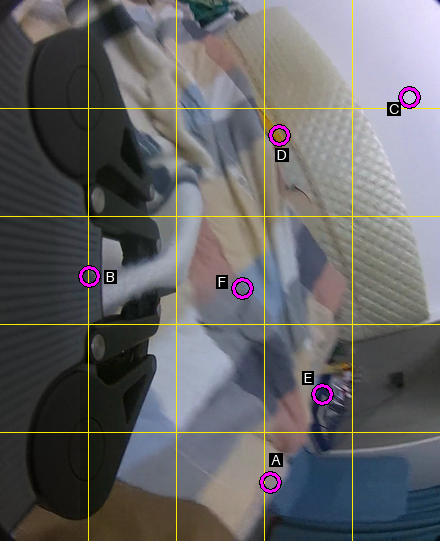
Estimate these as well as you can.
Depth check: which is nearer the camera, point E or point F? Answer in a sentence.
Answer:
Between point E and point F, the lens is nearest to point F.
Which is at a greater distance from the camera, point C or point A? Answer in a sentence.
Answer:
Depth comparison of point C and point A: the farther is point C.
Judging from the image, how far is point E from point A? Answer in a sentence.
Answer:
The real-world distance between point E and point A is approximately 73.9 centimetres.
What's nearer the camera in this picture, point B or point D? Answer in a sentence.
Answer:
In this photo, of point B and point D, the one closer to the camera is point B.
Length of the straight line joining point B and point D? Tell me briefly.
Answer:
Straight-line distance, point B to point D: 111.6 centimetres.
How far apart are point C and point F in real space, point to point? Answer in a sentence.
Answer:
Taking depth into account, point C and point F are 119.8 centimetres apart.
